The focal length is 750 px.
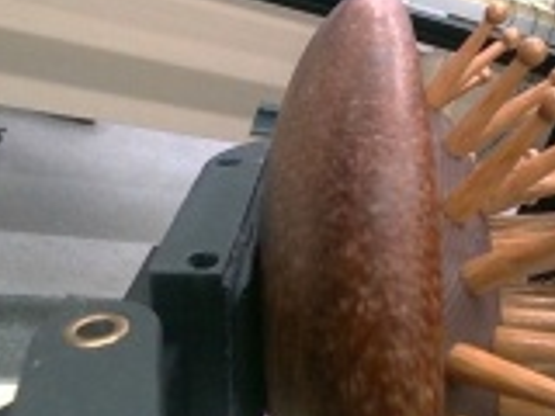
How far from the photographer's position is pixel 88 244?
61.53 inches

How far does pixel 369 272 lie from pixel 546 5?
156.6 cm

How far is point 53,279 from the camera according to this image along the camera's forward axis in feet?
4.727

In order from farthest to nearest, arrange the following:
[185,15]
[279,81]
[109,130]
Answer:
1. [109,130]
2. [279,81]
3. [185,15]

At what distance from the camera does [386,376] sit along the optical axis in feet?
0.222

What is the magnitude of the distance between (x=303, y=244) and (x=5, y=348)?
129.2cm

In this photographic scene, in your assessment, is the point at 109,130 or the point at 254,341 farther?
the point at 109,130

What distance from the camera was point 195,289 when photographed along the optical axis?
0.262 feet

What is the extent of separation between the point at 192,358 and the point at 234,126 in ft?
4.418

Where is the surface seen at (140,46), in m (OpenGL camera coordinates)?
(-0.227, 0.272, -1.273)

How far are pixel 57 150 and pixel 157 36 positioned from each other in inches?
26.62

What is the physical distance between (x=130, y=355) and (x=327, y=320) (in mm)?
18

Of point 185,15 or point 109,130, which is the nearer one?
point 185,15

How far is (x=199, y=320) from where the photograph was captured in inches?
3.17

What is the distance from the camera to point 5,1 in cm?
117.4

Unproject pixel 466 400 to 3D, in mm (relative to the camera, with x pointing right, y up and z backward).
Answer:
(22, -22, -85)

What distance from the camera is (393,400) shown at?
0.068 meters

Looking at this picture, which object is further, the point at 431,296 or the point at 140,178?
the point at 140,178

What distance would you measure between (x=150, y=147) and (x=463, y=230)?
1.967 meters

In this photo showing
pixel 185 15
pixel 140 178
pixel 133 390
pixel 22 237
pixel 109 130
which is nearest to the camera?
pixel 133 390

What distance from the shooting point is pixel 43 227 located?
156.3 cm

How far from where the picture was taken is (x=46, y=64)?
125.3 cm

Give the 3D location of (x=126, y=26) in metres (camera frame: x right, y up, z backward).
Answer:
(-0.245, 0.300, -1.243)
